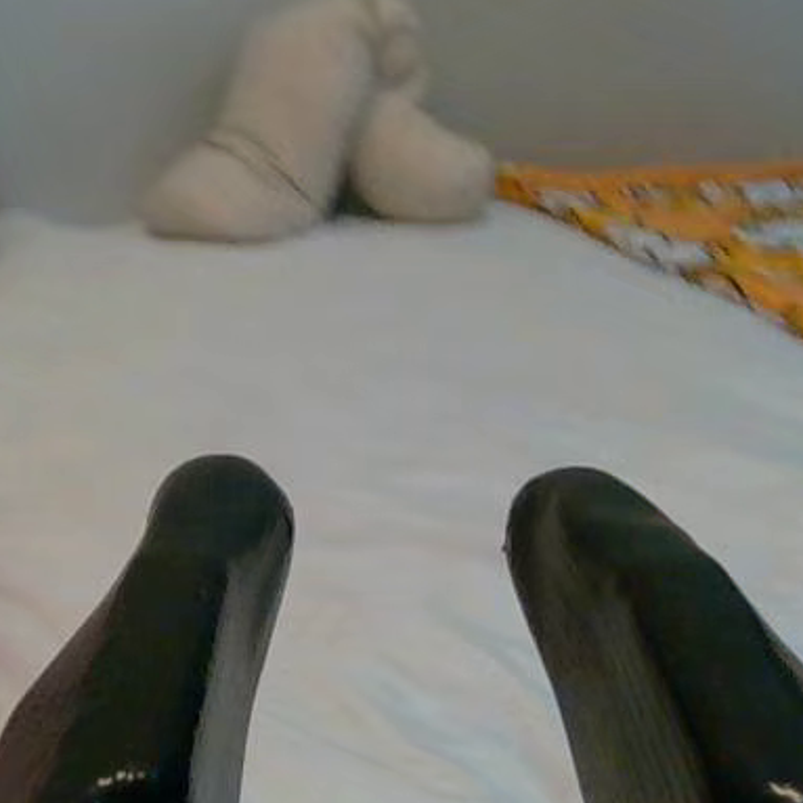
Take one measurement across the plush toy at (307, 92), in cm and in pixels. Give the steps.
True span ≈ 26.5 cm
Opposite edges: (299, 4), (320, 219)
Span in the image = √((320 - 299)² + (219 - 4)²) = 216 px
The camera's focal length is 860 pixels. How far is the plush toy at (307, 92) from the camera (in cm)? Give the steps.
Depth = focal length × true span / span in the image = 860 × 26.5 / 216 = 105.5 cm
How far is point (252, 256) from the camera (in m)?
0.96
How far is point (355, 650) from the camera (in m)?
0.38
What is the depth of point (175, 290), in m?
0.86
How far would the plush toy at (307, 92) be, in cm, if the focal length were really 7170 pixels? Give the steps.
Depth = focal length × true span / span in the image = 7170 × 26.5 / 216 = 879.7 cm
